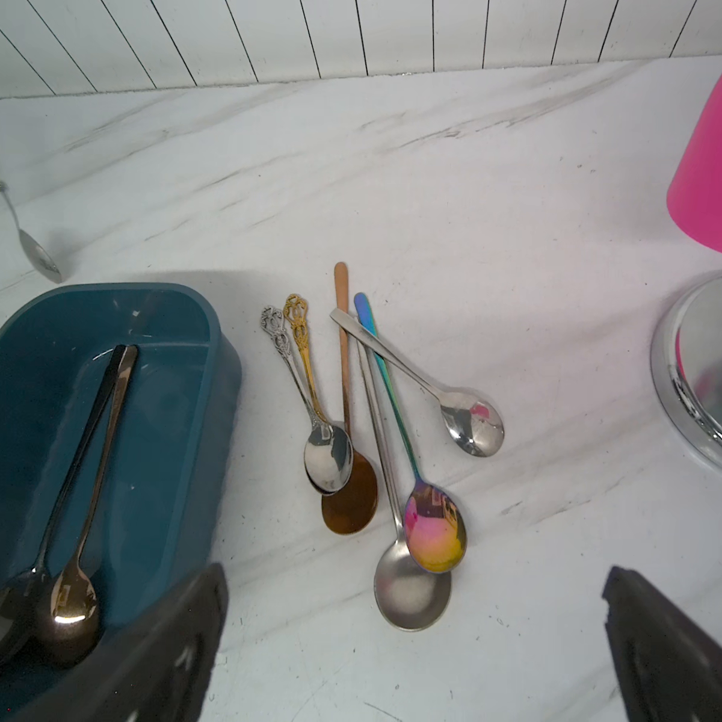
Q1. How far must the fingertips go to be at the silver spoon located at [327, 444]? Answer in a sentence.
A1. It measures 19.7 cm.

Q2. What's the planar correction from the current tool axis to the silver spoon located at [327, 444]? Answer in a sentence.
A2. Shift 6.2 cm left and 8.7 cm down.

